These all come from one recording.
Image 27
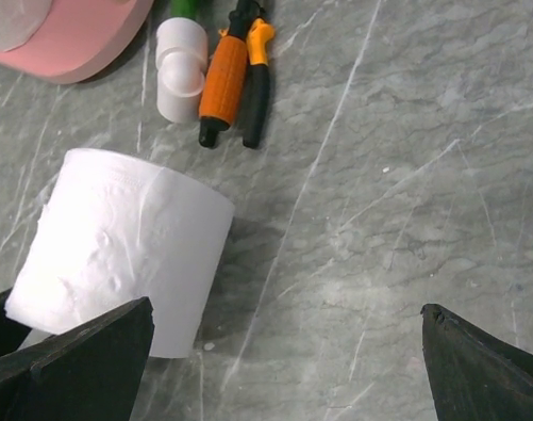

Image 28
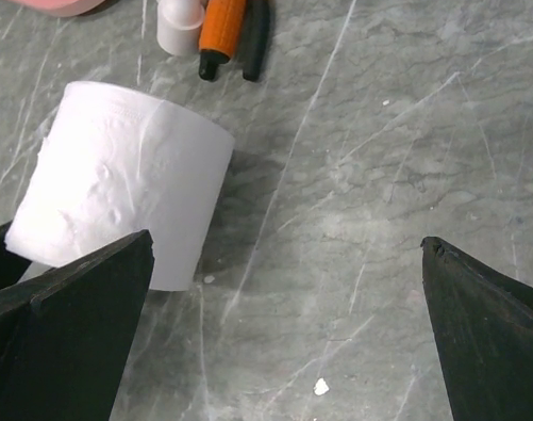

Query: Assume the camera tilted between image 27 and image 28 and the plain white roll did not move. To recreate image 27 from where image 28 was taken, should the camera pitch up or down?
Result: up
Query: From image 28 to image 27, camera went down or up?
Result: up
